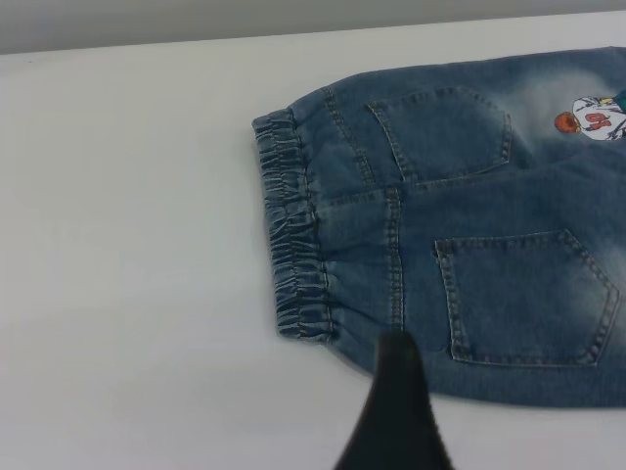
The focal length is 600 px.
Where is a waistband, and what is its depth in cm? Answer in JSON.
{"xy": [293, 235], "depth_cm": 51.8}
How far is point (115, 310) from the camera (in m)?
0.489
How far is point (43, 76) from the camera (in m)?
0.654
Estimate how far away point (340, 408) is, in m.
0.447
